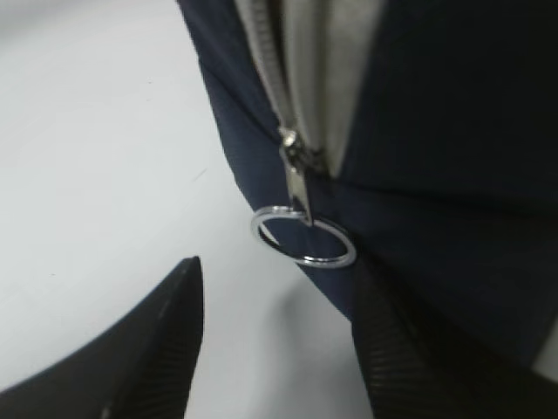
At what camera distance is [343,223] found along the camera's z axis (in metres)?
0.11

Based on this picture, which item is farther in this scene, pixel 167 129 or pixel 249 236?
pixel 167 129

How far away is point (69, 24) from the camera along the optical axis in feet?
1.07

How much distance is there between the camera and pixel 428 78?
0.07 metres

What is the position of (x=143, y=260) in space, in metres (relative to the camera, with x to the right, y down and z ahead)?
(-0.064, 0.031, 0.201)

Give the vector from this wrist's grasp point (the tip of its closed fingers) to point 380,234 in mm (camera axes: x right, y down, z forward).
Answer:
(26, -15, -15)

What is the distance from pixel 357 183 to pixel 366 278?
24 mm

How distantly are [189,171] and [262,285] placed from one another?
7.8 centimetres

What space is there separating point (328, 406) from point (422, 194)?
0.335 ft

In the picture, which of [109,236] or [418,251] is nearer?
[418,251]

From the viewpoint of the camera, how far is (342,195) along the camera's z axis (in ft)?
0.34

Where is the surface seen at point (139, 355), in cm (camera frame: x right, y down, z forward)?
(-2.4, 2.7, 7.3)

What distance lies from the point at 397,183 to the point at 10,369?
0.600ft

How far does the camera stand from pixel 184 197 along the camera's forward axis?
21.7 cm

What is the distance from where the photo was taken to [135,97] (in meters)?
0.27

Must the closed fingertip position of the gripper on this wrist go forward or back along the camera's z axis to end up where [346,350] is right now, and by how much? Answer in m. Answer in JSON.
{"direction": "forward", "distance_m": 0.042}

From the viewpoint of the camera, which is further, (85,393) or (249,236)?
(249,236)

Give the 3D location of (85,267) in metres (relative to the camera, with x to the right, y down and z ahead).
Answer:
(-0.092, 0.035, 0.204)

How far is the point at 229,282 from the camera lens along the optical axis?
187mm

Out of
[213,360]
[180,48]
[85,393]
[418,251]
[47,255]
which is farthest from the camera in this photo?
[180,48]

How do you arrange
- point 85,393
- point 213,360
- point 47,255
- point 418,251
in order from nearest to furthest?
point 85,393 → point 418,251 → point 213,360 → point 47,255

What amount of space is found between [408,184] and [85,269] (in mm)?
170

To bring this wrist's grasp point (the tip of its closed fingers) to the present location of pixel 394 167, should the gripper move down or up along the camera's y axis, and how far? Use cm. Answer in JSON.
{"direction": "up", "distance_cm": 3.1}

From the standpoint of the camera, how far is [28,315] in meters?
0.20

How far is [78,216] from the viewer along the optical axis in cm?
22.2

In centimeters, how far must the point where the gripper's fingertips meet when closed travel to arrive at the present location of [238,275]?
7.0

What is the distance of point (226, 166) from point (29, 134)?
133mm
